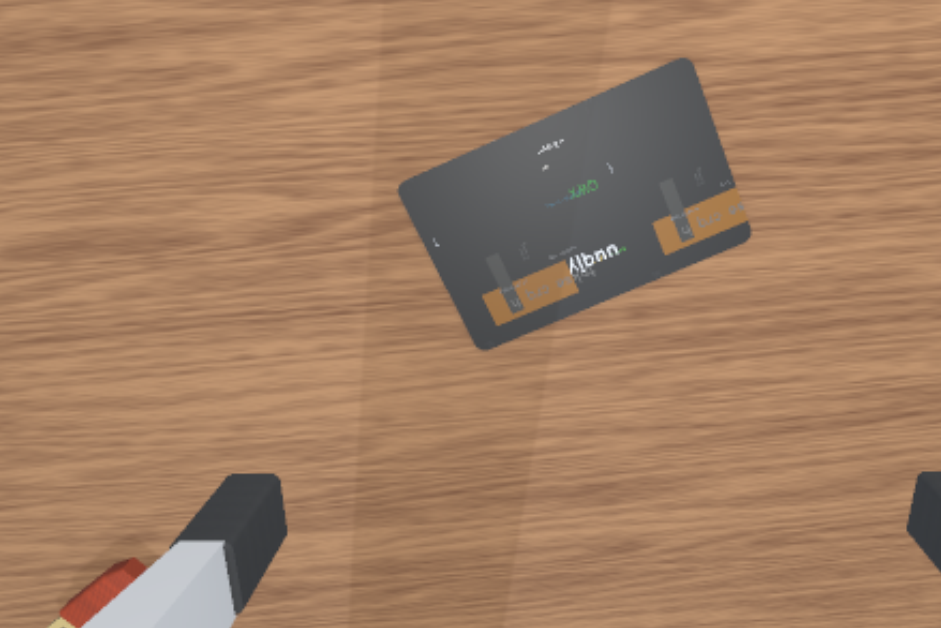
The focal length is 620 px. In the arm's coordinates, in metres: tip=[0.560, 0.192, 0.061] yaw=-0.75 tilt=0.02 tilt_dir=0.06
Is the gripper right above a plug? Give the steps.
Plug: pixel (95, 596)
Spot straight below the gripper: (575, 336)
Gap right in the picture ≈ -0.149 m
Gap up in the picture ≈ -0.084 m
Picture right, in the arm's axes = (cos(yaw), sin(yaw)) = (cos(-0.75), sin(-0.75)) = (0.732, -0.682)
Picture up, in the arm's axes = (-sin(yaw), cos(yaw)) = (0.682, 0.732)
Move = gap right * picture right + gap up * picture up = -0.149 * (0.732, -0.682) + (-0.084) * (0.682, 0.732) = (-0.166, 0.040) m
New position = tip + move = (0.560, 0.192) + (-0.166, 0.040) = (0.394, 0.232) m
Distance to move = sqrt((-0.166)^2 + 0.040^2) = 0.171 m
Lined up (within 0.02 m)? 0.171 >= 0.02, so no
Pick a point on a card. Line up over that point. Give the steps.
Card: pixel (579, 206)
Spot straight below the gripper: (575, 336)
Gap right in the picture ≈ 0.000 m
Gap up in the picture ≈ 0.038 m
Picture right, in the arm's axes = (cos(yaw), sin(yaw)) = (cos(-0.75), sin(-0.75)) = (0.732, -0.682)
Picture up, in the arm's axes = (-sin(yaw), cos(yaw)) = (0.682, 0.732)
Move = gap right * picture right + gap up * picture up = 0.000 * (0.732, -0.682) + 0.038 * (0.682, 0.732) = (0.026, 0.028) m
New position = tip + move = (0.560, 0.192) + (0.026, 0.028) = (0.586, 0.220) m
Distance to move = sqrt(0.026^2 + 0.028^2) = 0.038 m
Already lined up (within 0.02 m)? 0.038 >= 0.02, so no
